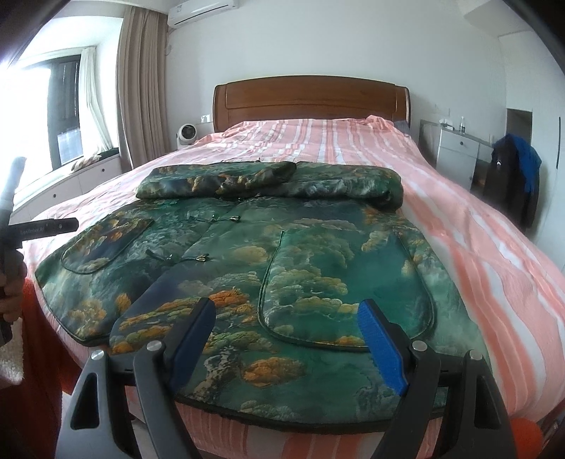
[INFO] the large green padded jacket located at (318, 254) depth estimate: 0.199 metres
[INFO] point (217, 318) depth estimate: 0.142 metres
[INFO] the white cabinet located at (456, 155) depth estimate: 1.224 metres
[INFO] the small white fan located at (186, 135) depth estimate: 1.901 metres
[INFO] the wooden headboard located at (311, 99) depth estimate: 1.560 metres
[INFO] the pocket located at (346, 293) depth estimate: 0.162 metres
